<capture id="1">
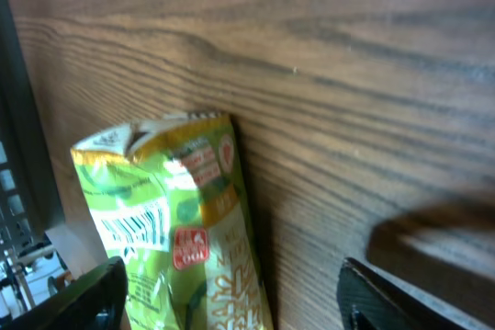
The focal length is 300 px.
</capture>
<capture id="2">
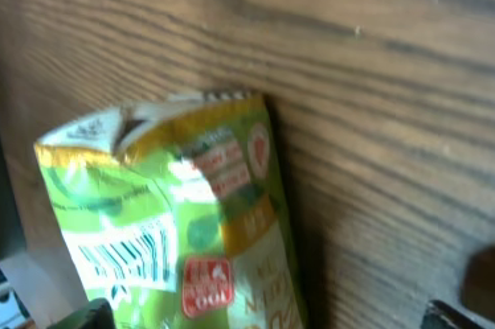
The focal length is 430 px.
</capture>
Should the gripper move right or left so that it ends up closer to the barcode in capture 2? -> left
